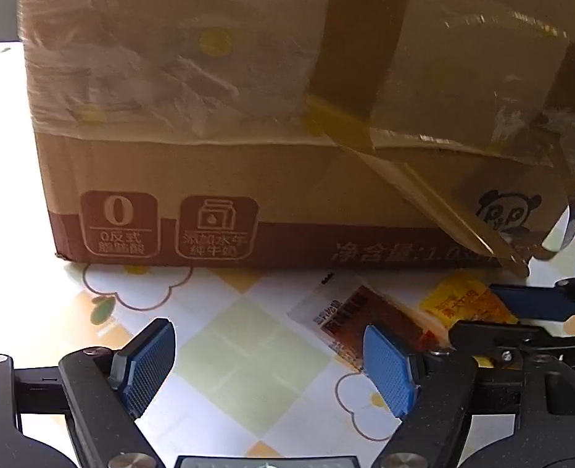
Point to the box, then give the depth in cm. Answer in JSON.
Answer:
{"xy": [308, 50], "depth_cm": 15.2}

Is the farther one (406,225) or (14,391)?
(406,225)

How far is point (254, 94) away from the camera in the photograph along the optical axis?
16.2 centimetres

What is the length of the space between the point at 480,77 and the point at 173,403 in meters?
0.188

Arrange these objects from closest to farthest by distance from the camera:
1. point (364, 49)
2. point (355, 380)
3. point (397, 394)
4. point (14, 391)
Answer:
point (14, 391), point (397, 394), point (364, 49), point (355, 380)

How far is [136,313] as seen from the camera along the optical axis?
0.213 metres

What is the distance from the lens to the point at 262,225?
21.8 centimetres

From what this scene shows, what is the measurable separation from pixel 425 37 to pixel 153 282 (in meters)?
0.170

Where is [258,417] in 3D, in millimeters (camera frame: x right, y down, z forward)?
(-12, 80, 189)

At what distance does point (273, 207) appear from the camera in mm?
210

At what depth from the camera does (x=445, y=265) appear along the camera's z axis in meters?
0.268

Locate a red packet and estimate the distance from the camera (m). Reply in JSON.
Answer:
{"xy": [348, 318], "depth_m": 0.235}

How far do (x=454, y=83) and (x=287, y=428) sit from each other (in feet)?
0.524

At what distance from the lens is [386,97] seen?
0.172 m

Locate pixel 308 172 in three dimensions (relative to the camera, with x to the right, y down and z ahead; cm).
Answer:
(0.9, -2.6, 19.7)

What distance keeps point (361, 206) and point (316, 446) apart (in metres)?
0.112

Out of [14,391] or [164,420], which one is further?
[164,420]

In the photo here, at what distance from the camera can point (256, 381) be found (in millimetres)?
202

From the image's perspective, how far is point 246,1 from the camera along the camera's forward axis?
0.136 metres
